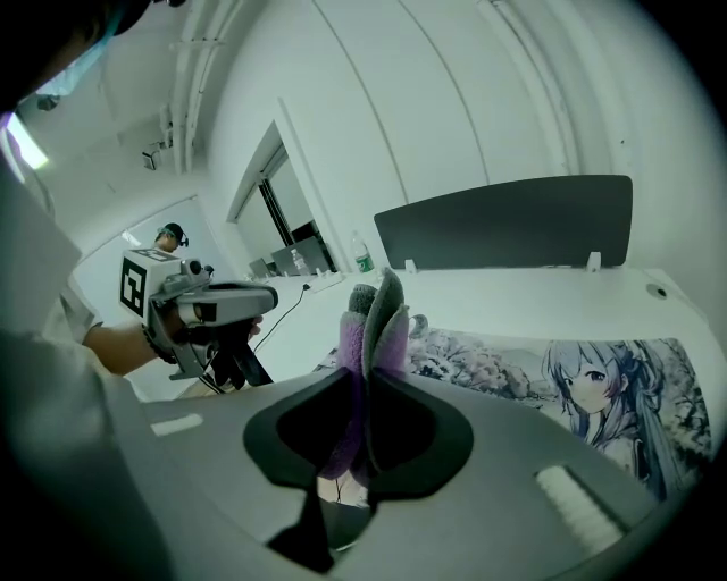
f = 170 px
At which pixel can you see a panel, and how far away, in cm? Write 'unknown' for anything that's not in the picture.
<510, 221>, 36.0 cm

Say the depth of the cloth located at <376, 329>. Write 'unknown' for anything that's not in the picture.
10.9 cm

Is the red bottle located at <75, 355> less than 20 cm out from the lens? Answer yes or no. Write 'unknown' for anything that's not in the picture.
unknown

